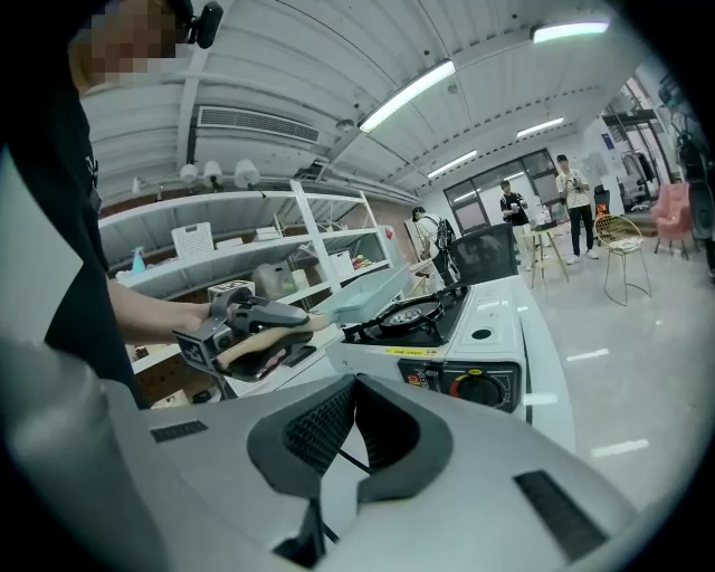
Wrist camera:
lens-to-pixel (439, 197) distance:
4.74 meters
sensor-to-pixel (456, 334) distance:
0.19 meters
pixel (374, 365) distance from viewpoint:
0.25 meters
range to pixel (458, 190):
4.40 meters
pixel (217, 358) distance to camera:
0.17 meters
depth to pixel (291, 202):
1.42 meters
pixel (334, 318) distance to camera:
0.29 meters
